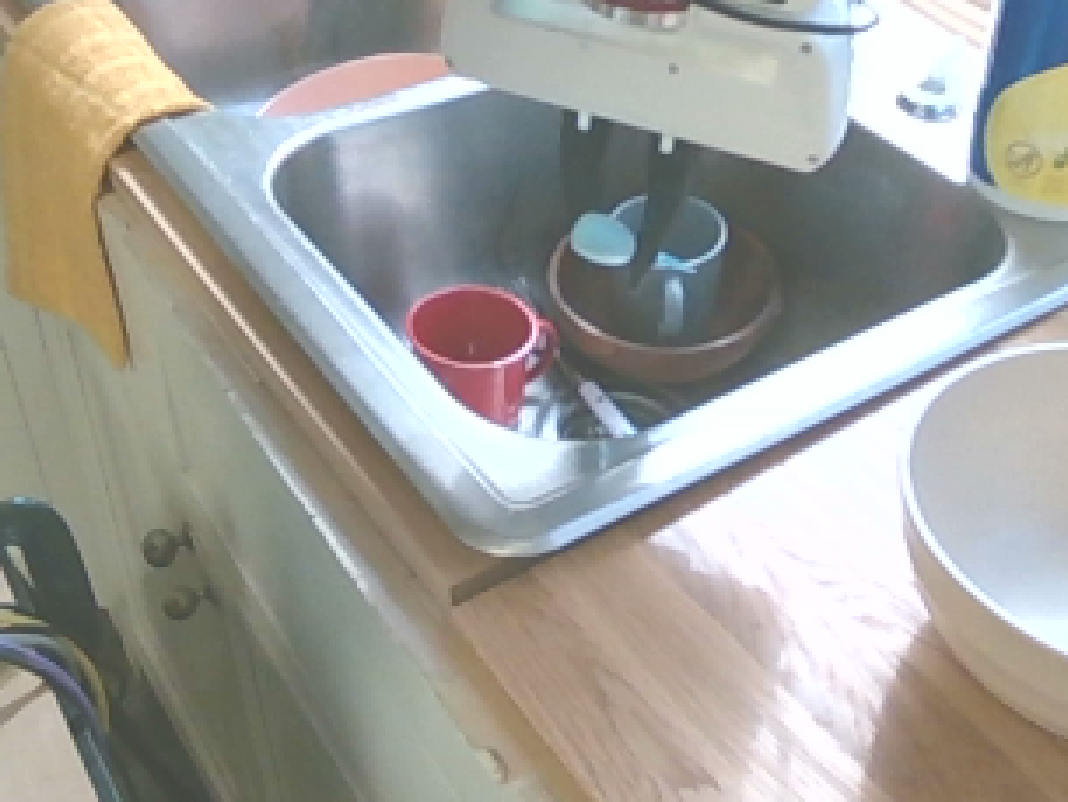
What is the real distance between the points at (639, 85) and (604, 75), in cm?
1.8
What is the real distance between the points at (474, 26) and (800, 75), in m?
0.162
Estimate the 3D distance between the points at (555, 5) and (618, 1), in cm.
4.4
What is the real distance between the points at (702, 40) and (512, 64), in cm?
9.8
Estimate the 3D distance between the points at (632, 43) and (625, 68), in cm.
1.3
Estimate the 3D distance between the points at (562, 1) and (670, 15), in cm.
5.8
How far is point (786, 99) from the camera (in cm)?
60.4
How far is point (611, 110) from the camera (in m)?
0.648
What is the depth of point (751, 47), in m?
0.602
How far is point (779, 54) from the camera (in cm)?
59.5
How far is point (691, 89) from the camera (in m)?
0.623
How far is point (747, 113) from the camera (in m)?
0.616
